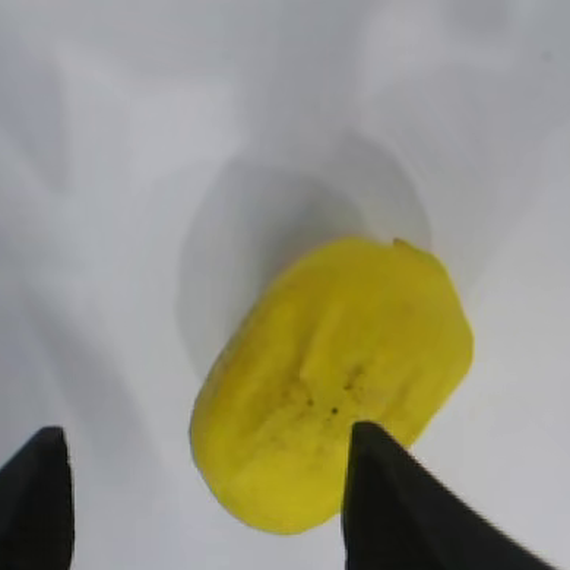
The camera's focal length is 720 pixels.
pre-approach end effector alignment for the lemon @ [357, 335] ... right: 3.1 cm, up: 1.3 cm
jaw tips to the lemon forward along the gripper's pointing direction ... 2.6 cm
